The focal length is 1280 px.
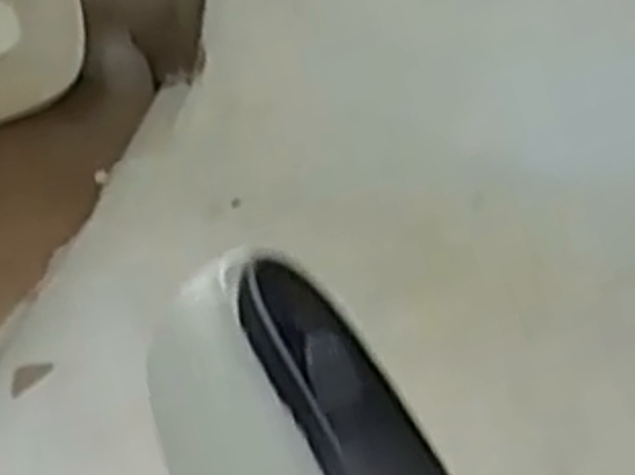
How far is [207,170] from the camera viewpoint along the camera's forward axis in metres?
0.919

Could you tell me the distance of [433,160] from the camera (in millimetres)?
843

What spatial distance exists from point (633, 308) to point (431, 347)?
13.4cm

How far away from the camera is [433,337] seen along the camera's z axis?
849 millimetres

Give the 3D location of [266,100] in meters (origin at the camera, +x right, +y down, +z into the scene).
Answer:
(-0.036, -0.097, 0.901)

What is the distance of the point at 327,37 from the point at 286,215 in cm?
12.5

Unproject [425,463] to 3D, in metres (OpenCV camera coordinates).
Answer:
(0.026, 0.056, 0.326)

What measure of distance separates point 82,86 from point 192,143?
0.712 ft

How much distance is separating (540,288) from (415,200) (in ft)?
0.328

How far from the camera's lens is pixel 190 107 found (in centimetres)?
95.7

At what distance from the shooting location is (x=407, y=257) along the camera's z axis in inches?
33.70

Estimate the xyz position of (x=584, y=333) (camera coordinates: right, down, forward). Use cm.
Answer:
(16.1, 5.7, 79.6)

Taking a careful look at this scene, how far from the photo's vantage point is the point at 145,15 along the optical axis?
107.6 centimetres

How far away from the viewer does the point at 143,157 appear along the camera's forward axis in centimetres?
94.6

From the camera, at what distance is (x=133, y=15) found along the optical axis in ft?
3.546

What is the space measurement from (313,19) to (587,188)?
21.9 centimetres

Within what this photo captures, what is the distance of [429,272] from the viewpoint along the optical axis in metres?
0.849
